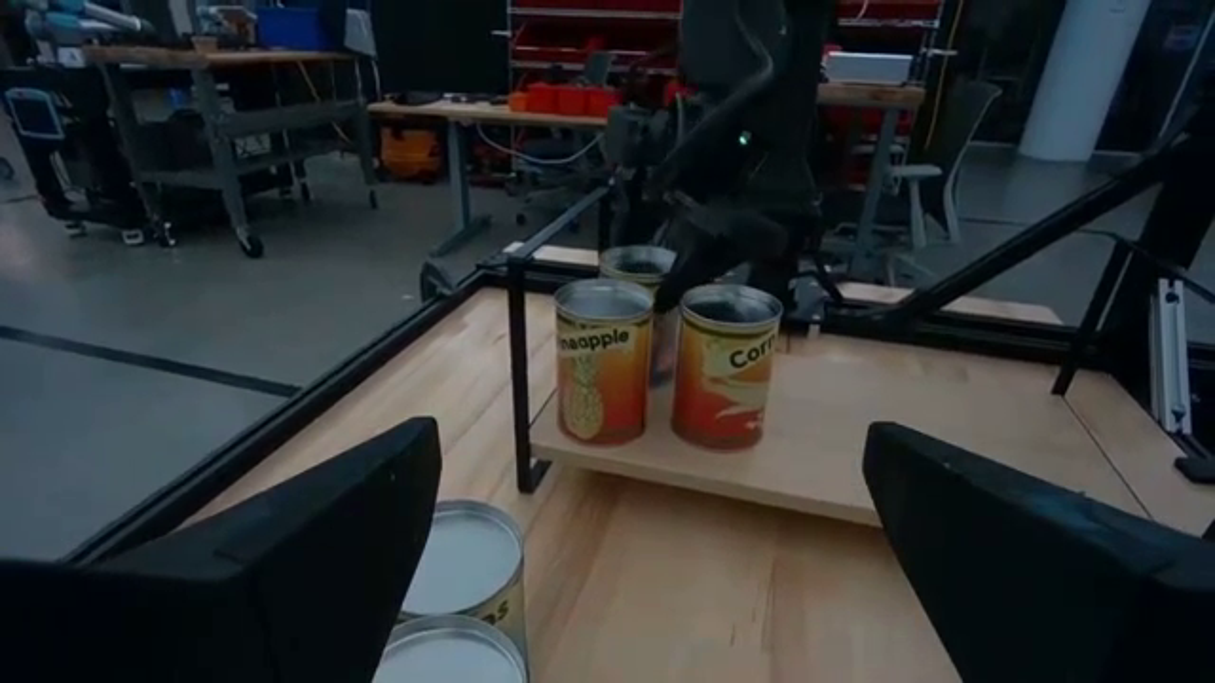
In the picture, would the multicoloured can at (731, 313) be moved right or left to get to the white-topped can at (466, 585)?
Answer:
left
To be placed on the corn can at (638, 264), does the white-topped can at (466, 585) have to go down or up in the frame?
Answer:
up
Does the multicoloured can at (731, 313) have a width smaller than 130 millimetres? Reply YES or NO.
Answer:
YES
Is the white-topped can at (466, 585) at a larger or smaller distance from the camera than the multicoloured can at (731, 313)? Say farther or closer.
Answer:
closer
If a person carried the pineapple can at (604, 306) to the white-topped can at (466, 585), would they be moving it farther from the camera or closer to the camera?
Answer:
closer
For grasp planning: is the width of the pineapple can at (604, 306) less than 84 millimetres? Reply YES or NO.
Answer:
YES
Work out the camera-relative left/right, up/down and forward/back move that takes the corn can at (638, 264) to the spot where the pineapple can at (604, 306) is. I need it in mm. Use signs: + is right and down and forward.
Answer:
(-26, +37, -69)
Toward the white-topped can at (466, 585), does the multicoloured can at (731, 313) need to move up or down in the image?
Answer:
down
